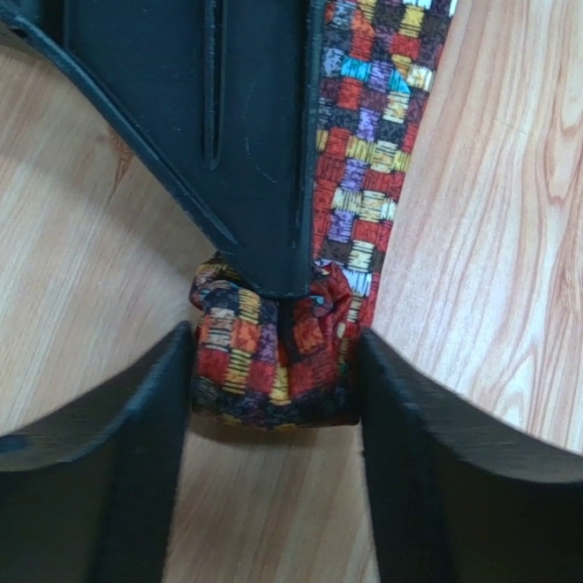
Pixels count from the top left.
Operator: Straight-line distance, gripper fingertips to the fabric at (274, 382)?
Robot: 0.7 in.
